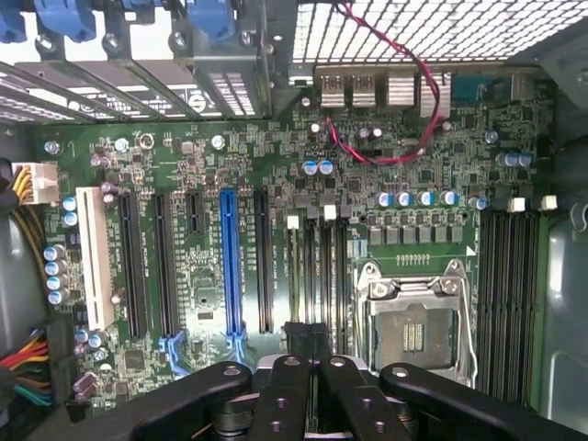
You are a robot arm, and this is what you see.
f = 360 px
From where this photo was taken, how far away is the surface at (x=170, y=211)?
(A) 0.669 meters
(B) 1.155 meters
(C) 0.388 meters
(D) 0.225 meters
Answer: D
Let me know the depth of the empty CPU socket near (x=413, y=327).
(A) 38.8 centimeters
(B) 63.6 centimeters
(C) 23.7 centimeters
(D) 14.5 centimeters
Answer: C
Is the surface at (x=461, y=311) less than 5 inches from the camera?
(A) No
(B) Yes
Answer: A
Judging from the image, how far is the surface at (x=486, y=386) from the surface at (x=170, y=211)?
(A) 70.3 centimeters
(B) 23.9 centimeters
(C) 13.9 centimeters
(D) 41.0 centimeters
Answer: B
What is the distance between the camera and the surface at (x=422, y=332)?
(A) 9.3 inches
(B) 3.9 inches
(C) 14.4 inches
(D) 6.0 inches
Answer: A
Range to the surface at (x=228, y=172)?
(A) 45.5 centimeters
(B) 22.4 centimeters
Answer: B
